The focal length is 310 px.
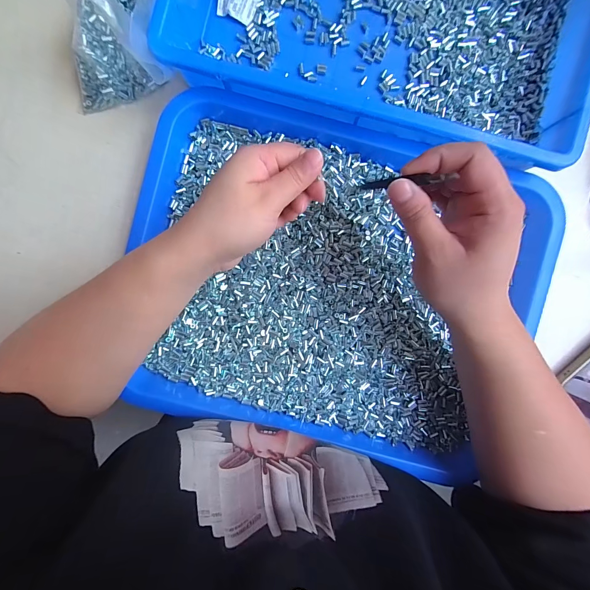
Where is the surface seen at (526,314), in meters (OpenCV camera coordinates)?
(0.216, 0.019, 0.284)

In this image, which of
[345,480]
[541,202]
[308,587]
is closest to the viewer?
[308,587]

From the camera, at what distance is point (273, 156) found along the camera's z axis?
0.211 metres

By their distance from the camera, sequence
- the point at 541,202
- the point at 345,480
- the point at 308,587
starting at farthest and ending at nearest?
1. the point at 541,202
2. the point at 345,480
3. the point at 308,587

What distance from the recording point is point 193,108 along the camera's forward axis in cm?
28.4

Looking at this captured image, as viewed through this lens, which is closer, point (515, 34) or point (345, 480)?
point (345, 480)

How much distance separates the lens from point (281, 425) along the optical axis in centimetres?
30.4

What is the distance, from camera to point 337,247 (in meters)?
0.298

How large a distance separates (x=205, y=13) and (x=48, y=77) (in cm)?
16.7

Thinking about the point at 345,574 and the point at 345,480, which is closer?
the point at 345,574

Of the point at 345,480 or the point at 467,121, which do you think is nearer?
the point at 345,480

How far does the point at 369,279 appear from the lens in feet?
0.977

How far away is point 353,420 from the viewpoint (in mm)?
305

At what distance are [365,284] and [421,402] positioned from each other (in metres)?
0.134

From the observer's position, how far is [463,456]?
30.1cm

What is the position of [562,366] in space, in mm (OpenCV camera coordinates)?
(280, 75, 319)

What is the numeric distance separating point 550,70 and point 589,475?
0.355 meters

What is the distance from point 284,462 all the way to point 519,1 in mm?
483

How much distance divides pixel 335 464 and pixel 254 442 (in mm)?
67

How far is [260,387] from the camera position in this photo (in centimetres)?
30.3

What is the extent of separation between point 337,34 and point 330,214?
18.1 centimetres

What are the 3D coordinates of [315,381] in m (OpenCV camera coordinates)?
(0.020, 0.086, 0.299)

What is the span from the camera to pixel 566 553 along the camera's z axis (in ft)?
0.648
